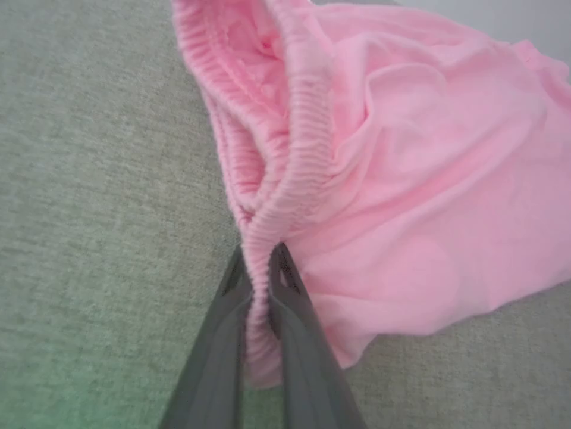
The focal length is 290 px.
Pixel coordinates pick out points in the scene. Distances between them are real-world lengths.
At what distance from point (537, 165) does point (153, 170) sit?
0.575ft

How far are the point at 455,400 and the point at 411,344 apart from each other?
26mm

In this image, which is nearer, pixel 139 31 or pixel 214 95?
pixel 214 95

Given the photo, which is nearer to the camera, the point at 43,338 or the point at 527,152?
the point at 43,338

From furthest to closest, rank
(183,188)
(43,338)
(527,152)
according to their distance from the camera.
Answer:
(527,152), (183,188), (43,338)

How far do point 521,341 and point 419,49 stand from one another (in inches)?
5.32

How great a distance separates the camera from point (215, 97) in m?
0.093

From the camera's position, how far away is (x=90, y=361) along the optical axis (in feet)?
0.244

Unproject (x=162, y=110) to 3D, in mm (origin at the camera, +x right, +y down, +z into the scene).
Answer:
(-46, -39, 107)

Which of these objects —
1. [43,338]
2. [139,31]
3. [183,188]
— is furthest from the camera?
[139,31]

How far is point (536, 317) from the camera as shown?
0.133m

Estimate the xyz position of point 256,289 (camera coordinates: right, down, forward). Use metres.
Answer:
(-0.008, 0.020, 0.079)

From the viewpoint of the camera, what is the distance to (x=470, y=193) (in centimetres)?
12.7

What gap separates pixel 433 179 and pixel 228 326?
0.098 m

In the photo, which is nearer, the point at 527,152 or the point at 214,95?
the point at 214,95

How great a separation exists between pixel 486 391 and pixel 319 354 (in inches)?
3.62

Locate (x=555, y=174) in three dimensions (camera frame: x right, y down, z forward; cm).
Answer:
(13.5, -2.0, 14.9)

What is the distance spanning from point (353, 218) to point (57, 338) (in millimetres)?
94

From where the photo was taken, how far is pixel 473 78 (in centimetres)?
15.5

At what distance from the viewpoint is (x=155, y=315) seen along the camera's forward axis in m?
0.083

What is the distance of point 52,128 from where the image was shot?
3.58 inches

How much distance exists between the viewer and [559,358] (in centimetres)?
13.0

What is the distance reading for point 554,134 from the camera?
0.157m
